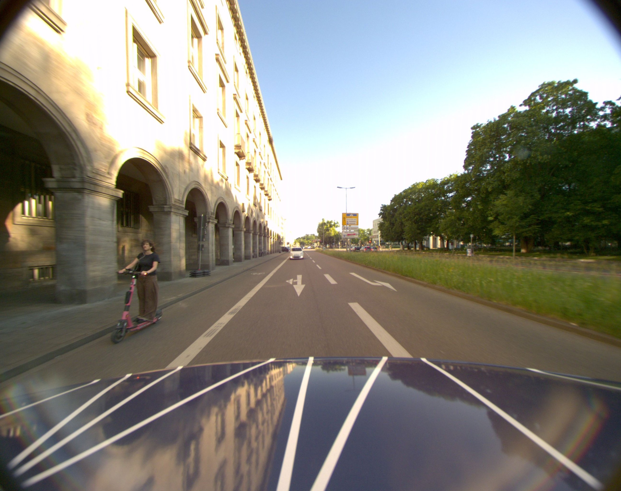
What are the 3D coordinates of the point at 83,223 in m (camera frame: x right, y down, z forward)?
(-5.66, -0.60, 5.39)

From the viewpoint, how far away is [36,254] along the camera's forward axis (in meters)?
7.27

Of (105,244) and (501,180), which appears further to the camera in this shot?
(501,180)

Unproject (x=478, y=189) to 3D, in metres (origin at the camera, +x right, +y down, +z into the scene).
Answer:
(20.80, -7.27, 27.16)

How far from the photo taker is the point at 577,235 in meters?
21.1

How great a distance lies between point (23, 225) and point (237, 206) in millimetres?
12094

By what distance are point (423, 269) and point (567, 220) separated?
24162mm

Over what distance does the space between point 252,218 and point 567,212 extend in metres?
35.5

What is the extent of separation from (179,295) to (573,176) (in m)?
38.4

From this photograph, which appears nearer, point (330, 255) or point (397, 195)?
point (330, 255)

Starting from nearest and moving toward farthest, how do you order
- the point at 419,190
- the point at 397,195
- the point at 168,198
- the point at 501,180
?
the point at 168,198
the point at 501,180
the point at 419,190
the point at 397,195

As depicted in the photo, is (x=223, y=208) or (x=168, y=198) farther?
(x=223, y=208)

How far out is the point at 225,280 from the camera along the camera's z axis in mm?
10606

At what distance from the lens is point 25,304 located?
5.84 metres

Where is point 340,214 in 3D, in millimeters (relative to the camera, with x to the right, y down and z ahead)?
(3343, -3917, 25516)

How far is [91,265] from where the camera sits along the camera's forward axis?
561 cm

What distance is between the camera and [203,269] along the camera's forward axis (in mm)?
12744

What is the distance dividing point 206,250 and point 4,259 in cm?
691

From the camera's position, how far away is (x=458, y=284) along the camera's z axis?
6.58 metres

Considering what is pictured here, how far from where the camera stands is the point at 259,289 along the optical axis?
873cm

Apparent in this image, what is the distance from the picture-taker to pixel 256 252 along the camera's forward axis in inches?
1073

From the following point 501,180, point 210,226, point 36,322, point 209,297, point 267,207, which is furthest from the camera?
point 267,207

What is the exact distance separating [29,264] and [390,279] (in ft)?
43.4
